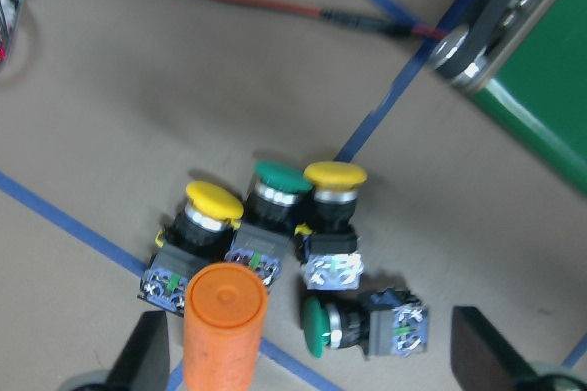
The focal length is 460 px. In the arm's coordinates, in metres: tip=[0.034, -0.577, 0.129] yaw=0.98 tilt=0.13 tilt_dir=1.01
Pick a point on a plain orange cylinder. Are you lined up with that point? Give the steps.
Plain orange cylinder: pixel (225, 303)
Spot straight below the gripper: (266, 226)
Error right in the image ~ -0.027 m
Error up in the image ~ -0.034 m
Image right, in the arm's axes = (cos(yaw), sin(yaw)) = (cos(0.98), sin(0.98)) = (0.557, 0.830)
Image up, in the arm's axes = (-sin(yaw), cos(yaw)) = (-0.830, 0.557)
Move = error right * image right + error up * image up = -0.027 * (0.557, 0.830) + (-0.034) * (-0.830, 0.557) = (0.013, -0.041) m
Target = tip + move = (0.034, -0.577) + (0.013, -0.041) = (0.047, -0.618) m
Distance to move = sqrt(0.013**2 + (-0.041)**2) = 0.043 m
Lined up (within 0.02 m)? 0.043 >= 0.02, so no
